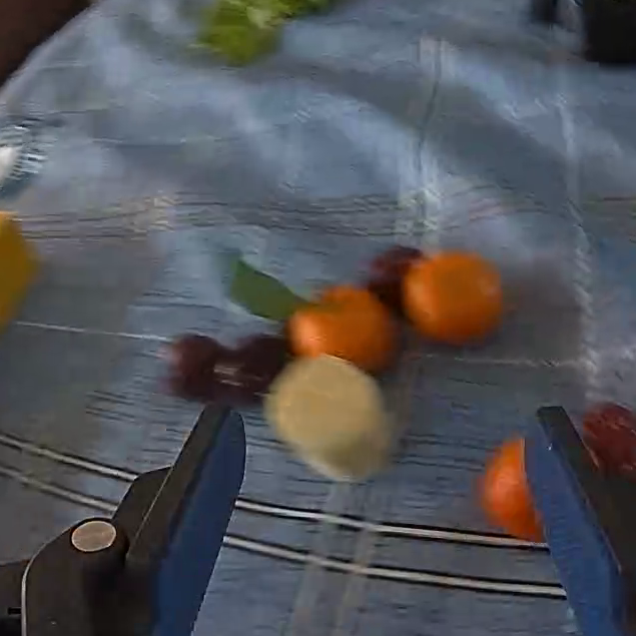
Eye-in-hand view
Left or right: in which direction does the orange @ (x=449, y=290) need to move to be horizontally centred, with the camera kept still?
Left.
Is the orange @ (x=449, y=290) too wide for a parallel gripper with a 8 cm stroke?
No.
